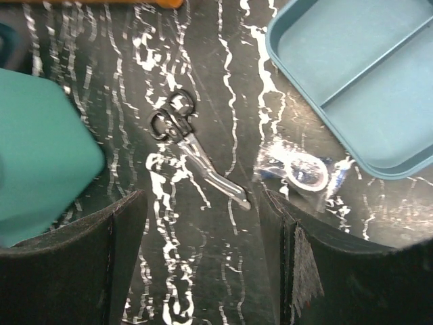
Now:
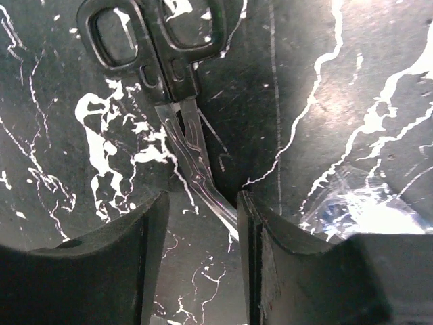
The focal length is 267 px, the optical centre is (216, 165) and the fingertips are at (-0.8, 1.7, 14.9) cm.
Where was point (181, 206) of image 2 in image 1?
[200, 204]
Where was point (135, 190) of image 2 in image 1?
[177, 202]
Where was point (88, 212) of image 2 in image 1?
[154, 230]
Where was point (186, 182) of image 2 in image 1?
[199, 185]
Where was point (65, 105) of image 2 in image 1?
[143, 163]
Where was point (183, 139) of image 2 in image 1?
[194, 154]
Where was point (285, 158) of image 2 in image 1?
[237, 151]
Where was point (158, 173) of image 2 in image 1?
[185, 186]
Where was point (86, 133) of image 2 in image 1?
[150, 174]
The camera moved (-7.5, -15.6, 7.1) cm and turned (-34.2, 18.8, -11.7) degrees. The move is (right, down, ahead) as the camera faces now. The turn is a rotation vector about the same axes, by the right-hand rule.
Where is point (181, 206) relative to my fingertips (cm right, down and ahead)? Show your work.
In image 1: (200, 204)
Lens distortion: small
Corrected for the turn = (200, 204) rotated by (34.2, -18.8, 11.7) degrees = (107, 15)
Shift in y = 15 - 206 = -191 px
Pixels from centre = 15 - 165 = -150 px
Depth = (focal length × move down - pixels from centre × move ahead) / shift = (267 × (-15.6) - (-150) × 7.1) / (-191) = (-4165.2 - (-1065)) / (-191) = -3100.2 / (-191) = 16.2 cm
Right of the camera = (x - centre x) × depth / focal length = (181 - 216) × 16.2 / 267 = -2.1 cm
Down from the camera = (y - centre y) × depth / focal length = (206 - 165) × 16.2 / 267 = 2.5 cm
From the fingertips = (right, down, depth) - fingertips = (-2.1, 2.5, 16.2) - (-0.8, 1.7, 14.9) = (-1.3, 0.8, 1.3) cm
If I closed now, would that point be between the fingertips? maybe
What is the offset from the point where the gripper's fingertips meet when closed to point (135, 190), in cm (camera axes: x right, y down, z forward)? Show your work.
In image 1: (177, 202)
Lens distortion: small
Corrected for the turn = (177, 202) rotated by (34.2, -18.8, 11.7) degrees = (76, 4)
Shift in y = 4 - 190 = -186 px
Pixels from centre = 4 - 165 = -161 px
Depth = (focal length × move down - pixels from centre × move ahead) / shift = (267 × (-15.6) - (-161) × 7.1) / (-186) = (-4165.2 - (-1143.1)) / (-186) = -3022.1 / (-186) = 16.2 cm
Right of the camera = (x - centre x) × depth / focal length = (135 - 216) × 16.2 / 267 = -4.9 cm
Down from the camera = (y - centre y) × depth / focal length = (190 - 165) × 16.2 / 267 = 1.5 cm
From the fingertips = (right, down, depth) - fingertips = (-4.9, 1.5, 16.2) - (-0.8, 1.7, 14.9) = (-4.1, -0.2, 1.3) cm
If I closed now, would that point be between the fingertips? maybe
